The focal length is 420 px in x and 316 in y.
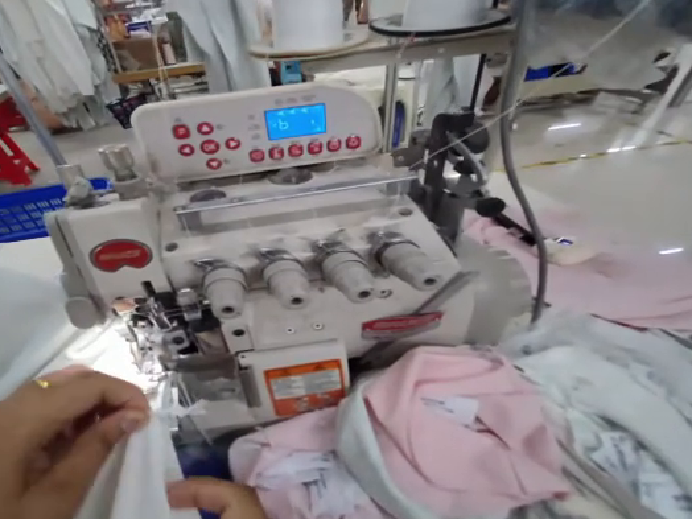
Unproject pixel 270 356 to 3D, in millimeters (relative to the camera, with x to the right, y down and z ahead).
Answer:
(-49, 81, 269)

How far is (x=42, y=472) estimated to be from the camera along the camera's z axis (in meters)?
0.170

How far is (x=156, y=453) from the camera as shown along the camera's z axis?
211 millimetres

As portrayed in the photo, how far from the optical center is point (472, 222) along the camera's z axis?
0.574 meters

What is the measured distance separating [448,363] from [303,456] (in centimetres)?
12.8

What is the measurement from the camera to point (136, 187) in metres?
0.219

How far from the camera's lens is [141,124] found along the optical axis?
0.234 meters

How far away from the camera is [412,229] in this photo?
259 mm

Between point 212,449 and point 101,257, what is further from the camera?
point 212,449

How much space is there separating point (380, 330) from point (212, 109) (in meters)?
0.223

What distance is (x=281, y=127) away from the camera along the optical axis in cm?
26.5

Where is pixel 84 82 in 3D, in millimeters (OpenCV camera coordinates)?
(-1399, -1269, 1965)

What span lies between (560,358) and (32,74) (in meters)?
2.899

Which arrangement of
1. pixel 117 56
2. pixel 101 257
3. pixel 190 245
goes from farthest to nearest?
pixel 117 56 → pixel 190 245 → pixel 101 257

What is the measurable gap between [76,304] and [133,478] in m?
0.123

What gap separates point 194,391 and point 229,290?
13.1 centimetres

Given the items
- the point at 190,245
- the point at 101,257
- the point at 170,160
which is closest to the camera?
the point at 101,257

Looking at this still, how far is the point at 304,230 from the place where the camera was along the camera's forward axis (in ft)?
0.793

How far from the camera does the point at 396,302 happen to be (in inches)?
11.47

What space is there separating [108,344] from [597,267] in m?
0.497

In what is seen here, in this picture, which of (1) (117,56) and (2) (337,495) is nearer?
(2) (337,495)

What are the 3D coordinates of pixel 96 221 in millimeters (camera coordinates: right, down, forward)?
(-128, -26, 194)

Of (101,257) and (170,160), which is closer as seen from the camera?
(101,257)
